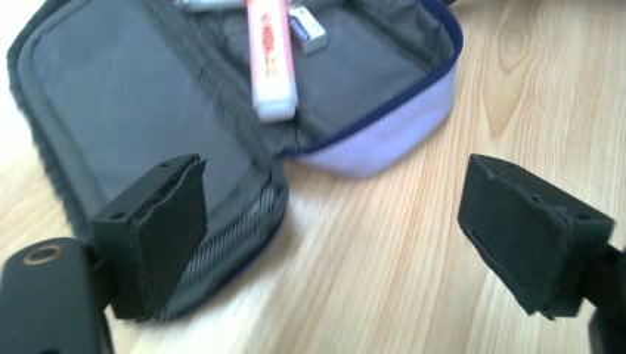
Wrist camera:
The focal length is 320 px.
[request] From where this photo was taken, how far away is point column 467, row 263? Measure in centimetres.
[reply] Depth: 16.4 centimetres.
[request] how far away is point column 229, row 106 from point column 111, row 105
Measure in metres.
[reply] 0.068 metres
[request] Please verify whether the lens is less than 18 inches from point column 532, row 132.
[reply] yes
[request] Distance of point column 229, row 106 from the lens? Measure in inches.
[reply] Looks like 6.8 inches.
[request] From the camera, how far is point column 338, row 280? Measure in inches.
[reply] It's roughly 6.3 inches from the lens.
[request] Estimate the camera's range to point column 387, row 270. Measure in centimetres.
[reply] It's 16.3 centimetres away.
